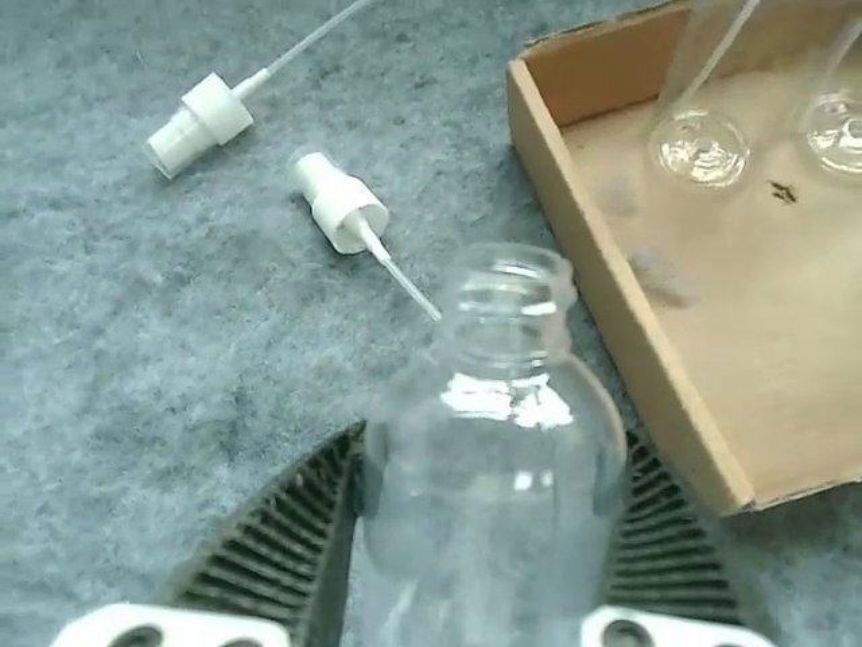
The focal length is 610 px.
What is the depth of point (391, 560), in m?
0.103
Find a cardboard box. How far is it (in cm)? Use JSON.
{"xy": [744, 380], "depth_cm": 19.5}
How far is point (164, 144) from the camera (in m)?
0.236
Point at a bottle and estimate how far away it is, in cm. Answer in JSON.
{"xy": [494, 461], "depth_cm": 9.4}
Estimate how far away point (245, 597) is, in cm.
8.0
